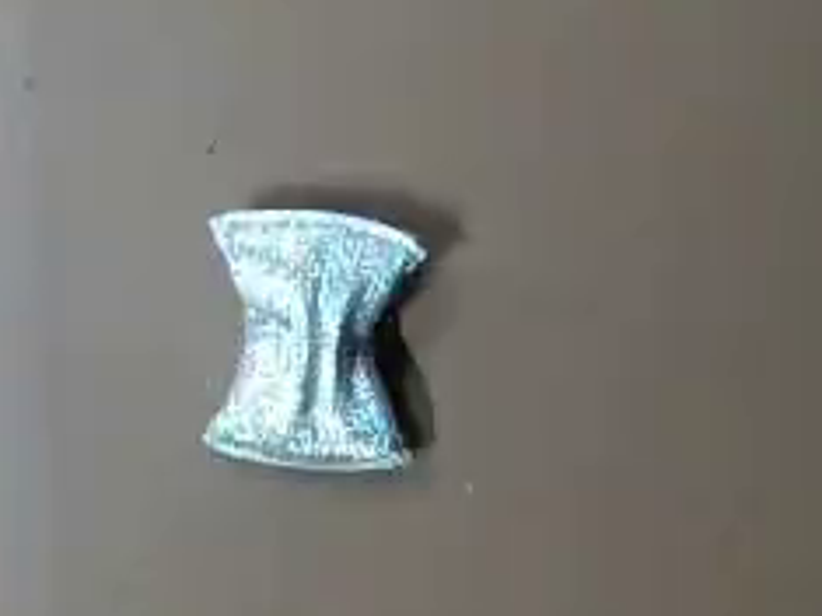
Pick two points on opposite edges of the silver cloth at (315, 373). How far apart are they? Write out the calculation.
Actual span ≈ 12.0 cm
Edges: (314, 471), (319, 212)
Apparent span = √((319 − 314)² + (471 − 212)²) = 259 px
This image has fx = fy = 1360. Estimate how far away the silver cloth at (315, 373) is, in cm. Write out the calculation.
Distance = focal length × actual span ÷ apparent span = 1360 × 12.0 ÷ 259 = 63.0 cm
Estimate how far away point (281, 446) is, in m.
0.618
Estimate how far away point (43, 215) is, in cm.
60.7
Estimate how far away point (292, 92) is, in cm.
59.6
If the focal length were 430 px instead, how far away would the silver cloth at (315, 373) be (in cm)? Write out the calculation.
Distance = focal length × actual span ÷ apparent span = 430 × 12.0 ÷ 259 = 19.9 cm
